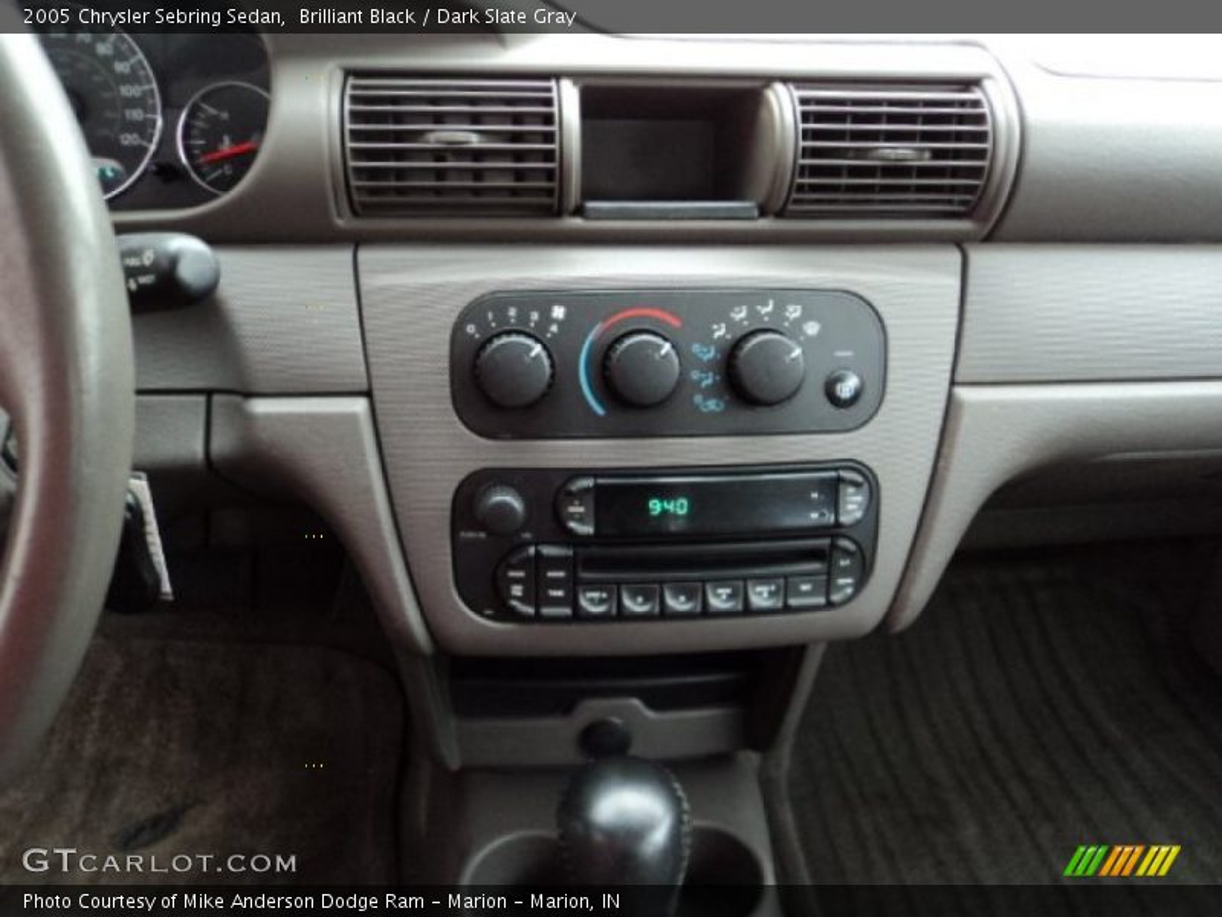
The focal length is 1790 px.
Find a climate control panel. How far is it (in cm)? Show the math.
Pixel: (668, 362)
Endpoints: (451, 366), (885, 359)
Apparent size = √((885 − 451)² + (366 − 359)²) = 434 px
Real size ≈ 20.0 cm
Distance from the camera = focal length × real size / apparent size = 1790 × 20.0 / 434 = 82.5 cm
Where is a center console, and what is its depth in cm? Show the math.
Pixel: (656, 437)
Endpoints: (385, 451), (940, 428)
Apparent size = √((940 − 385)² + (451 − 428)²) = 555 px
Real size ≈ 26.1 cm
Distance from the camera = focal length × real size / apparent size = 1790 × 26.1 / 555 = 84.2 cm
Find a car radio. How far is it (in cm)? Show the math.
Pixel: (663, 541)
Endpoints: (452, 550), (874, 535)
Apparent size = √((874 − 452)² + (550 − 535)²) = 422 px
Real size ≈ 20.1 cm
Distance from the camera = focal length × real size / apparent size = 1790 × 20.1 / 422 = 85.3 cm
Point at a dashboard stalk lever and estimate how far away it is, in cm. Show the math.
Pixel: (167, 269)
Endpoints: (122, 265), (219, 275)
Apparent size = √((219 − 122)² + (275 − 265)²) = 98 px
Real size ≈ 4.1 cm
Distance from the camera = focal length × real size / apparent size = 1790 × 4.1 / 98 = 74.9 cm
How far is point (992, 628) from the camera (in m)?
1.278
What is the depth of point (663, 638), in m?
0.882
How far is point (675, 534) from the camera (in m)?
0.852
